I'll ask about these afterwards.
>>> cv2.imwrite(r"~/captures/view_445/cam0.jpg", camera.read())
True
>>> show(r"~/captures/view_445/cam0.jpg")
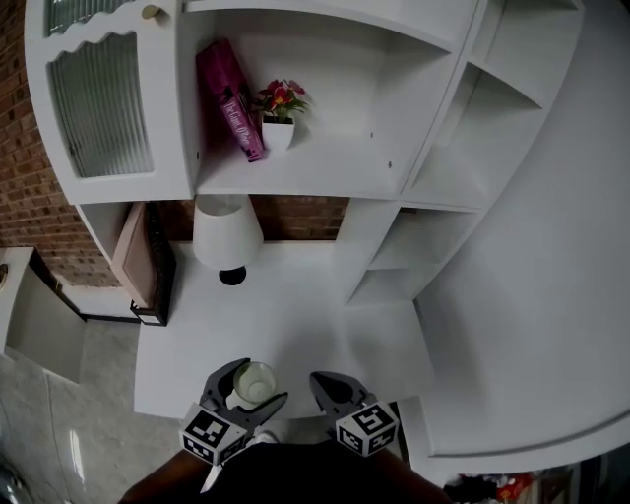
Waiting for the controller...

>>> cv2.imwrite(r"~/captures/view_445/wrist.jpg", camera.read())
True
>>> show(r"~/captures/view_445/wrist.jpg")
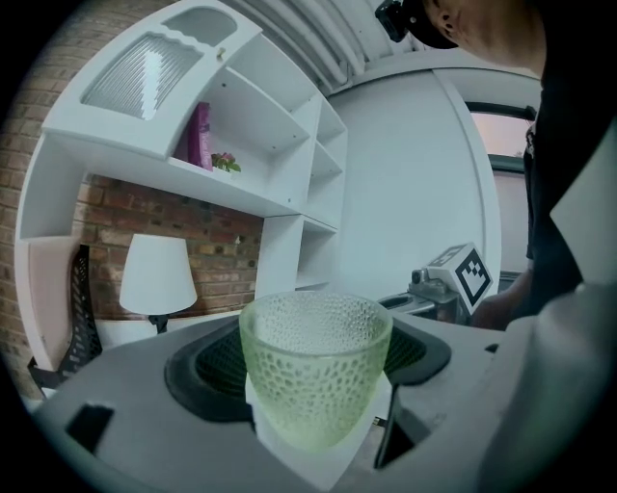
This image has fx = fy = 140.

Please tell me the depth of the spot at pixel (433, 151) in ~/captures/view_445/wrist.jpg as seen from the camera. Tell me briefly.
Approximately 604 mm.

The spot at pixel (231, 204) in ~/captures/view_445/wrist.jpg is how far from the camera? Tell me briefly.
Estimated at 470 mm.

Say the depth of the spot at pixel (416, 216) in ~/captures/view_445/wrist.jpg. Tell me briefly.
Estimated at 656 mm.

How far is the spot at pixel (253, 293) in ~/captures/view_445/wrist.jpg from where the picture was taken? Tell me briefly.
Looks like 699 mm.

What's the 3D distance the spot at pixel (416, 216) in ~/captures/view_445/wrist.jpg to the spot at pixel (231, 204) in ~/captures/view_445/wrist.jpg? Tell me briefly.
About 856 mm, straight-line.

